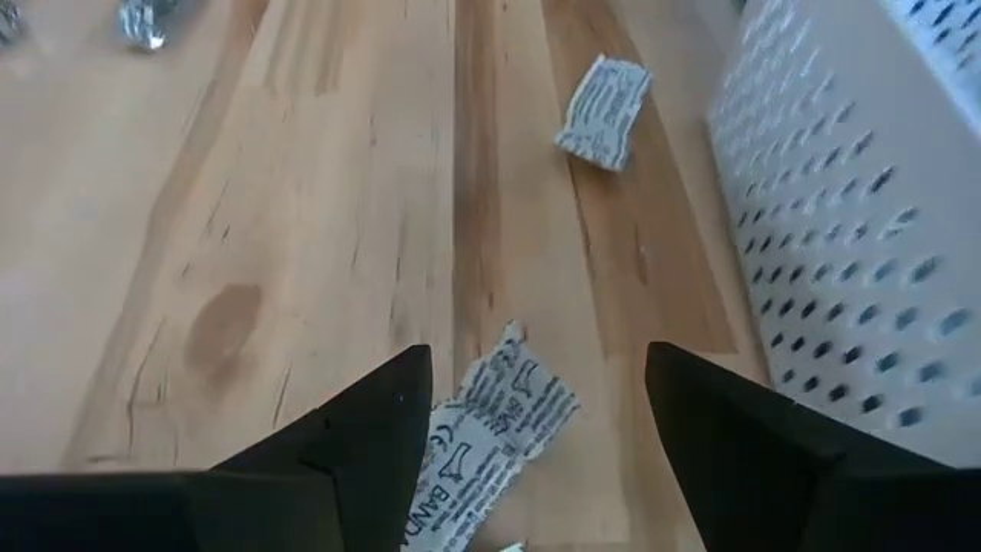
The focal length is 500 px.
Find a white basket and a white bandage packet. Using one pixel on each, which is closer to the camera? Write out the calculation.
White basket: pixel (843, 120), depth ≈ 11.4 cm
White bandage packet: pixel (607, 98), depth ≈ 20.9 cm
Depths: 11.4 < 20.9
Closer: white basket
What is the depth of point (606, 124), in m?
0.199
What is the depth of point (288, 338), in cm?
14.1
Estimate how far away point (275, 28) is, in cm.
22.2
